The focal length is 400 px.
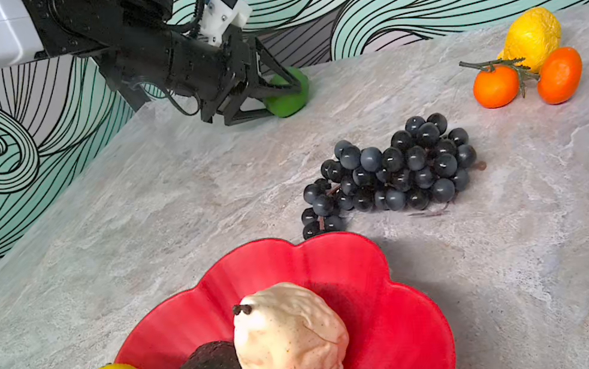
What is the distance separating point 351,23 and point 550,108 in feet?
1.108

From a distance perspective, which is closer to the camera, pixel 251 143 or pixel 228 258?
pixel 228 258

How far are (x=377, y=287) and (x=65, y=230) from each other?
53.5 cm

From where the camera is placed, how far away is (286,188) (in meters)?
0.459

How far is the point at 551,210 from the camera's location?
28.3 cm

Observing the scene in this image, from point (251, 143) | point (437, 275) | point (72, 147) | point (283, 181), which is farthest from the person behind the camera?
point (72, 147)

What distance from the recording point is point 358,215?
0.374 m

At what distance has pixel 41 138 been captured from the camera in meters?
0.767

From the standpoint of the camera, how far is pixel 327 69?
625mm

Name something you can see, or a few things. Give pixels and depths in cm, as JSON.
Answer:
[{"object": "red fruit bowl", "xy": [415, 342], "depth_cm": 21.9}]

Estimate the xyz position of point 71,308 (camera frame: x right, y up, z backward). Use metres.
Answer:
(-0.248, -0.135, -0.478)

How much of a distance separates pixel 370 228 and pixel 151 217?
315 millimetres

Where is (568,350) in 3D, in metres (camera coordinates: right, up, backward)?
(0.162, -0.091, -0.209)

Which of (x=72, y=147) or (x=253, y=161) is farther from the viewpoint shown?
(x=72, y=147)

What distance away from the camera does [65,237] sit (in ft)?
2.006

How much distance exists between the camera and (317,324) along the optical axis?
0.772 ft

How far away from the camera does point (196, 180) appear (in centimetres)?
56.1

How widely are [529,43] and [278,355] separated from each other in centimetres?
35.3
